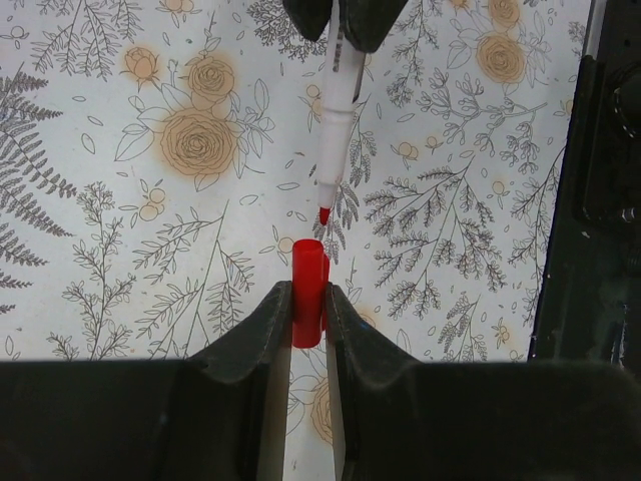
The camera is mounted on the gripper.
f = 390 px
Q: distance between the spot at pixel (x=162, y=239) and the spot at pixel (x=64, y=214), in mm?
I get 51 millimetres.

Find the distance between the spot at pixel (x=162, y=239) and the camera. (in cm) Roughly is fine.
21 centimetres or so.

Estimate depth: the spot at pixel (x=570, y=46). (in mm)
Roughly 294 millimetres.

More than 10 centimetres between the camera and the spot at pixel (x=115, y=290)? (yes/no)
yes

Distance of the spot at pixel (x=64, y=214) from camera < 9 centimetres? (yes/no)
no

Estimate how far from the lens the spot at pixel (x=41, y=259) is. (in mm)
The depth is 198 millimetres.

